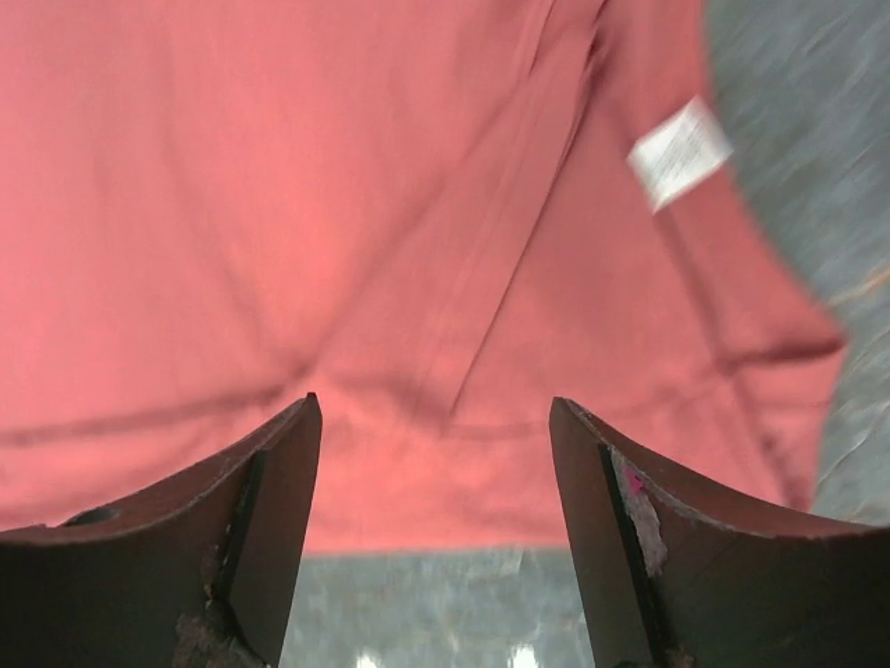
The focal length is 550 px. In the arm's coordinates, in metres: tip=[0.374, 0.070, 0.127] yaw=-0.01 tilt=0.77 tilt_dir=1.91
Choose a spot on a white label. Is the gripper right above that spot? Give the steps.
White label: at (679, 150)
Going straight down, the gripper lands at: (513, 345)
Gap right in the image ≈ 0.066 m
Gap up in the image ≈ 0.083 m
Image right, in the arm's axes = (cos(yaw), sin(yaw)) = (cos(-0.01), sin(-0.01)) = (1.000, -0.010)
Image up, in the arm's axes = (-sin(yaw), cos(yaw)) = (0.010, 1.000)
Move = gap right × image right + gap up × image up = 0.066 × (1.000, -0.010) + 0.083 × (0.010, 1.000) = (0.067, 0.082) m
New position = tip + move = (0.374, 0.070) + (0.067, 0.082) = (0.441, 0.152) m
Length of the move = √(0.067² + 0.082²) = 0.106 m
Lined up (within 0.02 m)? 0.106 ≥ 0.02, so no
